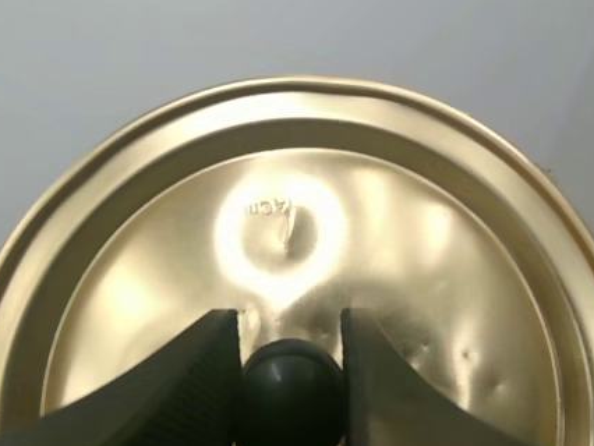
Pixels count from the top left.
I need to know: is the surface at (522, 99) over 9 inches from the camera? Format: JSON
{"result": true}
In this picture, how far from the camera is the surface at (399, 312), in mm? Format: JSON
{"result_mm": 141}
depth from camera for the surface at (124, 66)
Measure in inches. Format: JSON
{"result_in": 15.1}
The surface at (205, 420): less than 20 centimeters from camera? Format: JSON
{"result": true}
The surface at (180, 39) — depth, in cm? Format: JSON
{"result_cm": 38.6}
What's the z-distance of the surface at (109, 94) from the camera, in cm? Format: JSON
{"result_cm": 38.8}
